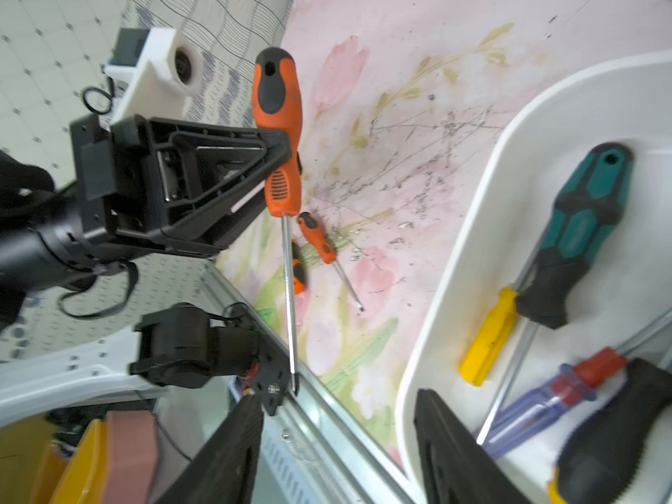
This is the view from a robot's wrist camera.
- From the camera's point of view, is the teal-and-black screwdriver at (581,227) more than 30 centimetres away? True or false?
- false
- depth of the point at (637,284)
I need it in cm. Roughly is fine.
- It's roughly 16 centimetres from the lens.
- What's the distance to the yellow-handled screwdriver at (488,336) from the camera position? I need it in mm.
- Its depth is about 200 millimetres.
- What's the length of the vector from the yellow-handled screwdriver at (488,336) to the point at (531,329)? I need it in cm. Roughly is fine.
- Around 3 centimetres, point to point.
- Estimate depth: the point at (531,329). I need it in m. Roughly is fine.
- Around 0.18 metres.
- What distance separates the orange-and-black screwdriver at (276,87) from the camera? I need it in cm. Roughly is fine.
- It's roughly 17 centimetres from the lens.
